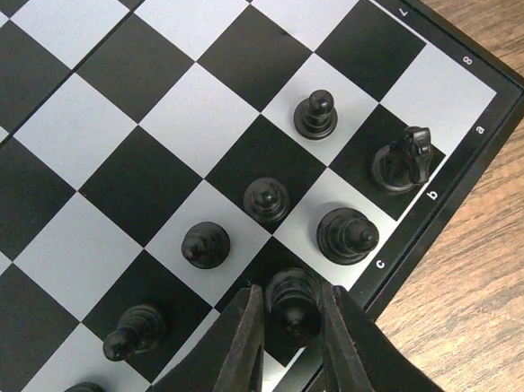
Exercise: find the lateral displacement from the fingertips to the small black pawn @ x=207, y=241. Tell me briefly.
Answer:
Probably 0.026m to the left.
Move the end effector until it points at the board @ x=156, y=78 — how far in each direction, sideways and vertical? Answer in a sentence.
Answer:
Jog 0.051m to the left and 0.051m up.
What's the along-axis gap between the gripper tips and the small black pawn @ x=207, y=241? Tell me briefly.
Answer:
The small black pawn @ x=207, y=241: 0.018m.
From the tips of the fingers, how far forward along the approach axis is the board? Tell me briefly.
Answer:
Roughly 0.062m ahead of the tips.
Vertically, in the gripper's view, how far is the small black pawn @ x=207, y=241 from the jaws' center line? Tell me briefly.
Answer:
Approximately 0.009m up.
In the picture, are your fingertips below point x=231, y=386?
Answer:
No.
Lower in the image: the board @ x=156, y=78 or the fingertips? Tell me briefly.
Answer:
The fingertips are lower in the image.
